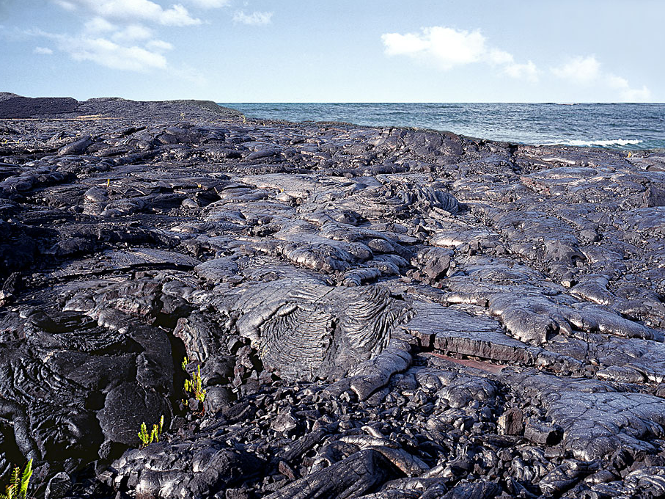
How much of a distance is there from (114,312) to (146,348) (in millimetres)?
780

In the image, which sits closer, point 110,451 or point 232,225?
point 110,451

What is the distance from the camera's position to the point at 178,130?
16.0 metres

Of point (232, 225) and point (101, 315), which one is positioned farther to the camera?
point (232, 225)

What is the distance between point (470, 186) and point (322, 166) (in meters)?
4.72

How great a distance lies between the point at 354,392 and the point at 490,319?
2.10 metres

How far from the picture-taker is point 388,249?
7427 millimetres

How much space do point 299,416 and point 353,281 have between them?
2.48 meters

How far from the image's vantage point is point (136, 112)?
108 feet

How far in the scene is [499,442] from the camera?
357 centimetres

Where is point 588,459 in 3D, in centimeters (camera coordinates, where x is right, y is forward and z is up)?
(183, 335, -150)

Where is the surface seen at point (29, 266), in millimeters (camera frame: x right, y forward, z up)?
(-4313, 6758, -245)

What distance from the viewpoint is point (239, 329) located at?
5.45 meters

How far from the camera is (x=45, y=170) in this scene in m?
11.5

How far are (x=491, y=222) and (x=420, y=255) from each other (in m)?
2.52

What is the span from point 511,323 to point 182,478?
3684 mm

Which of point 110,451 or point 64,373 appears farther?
point 64,373

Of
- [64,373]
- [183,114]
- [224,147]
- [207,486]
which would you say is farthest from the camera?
[183,114]

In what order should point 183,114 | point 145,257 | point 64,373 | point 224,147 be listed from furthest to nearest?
point 183,114 → point 224,147 → point 145,257 → point 64,373

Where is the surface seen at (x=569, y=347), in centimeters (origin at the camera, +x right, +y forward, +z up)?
(244, 485, -101)

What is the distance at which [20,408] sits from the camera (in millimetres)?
4425

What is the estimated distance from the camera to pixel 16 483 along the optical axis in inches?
132

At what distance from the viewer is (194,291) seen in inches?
241
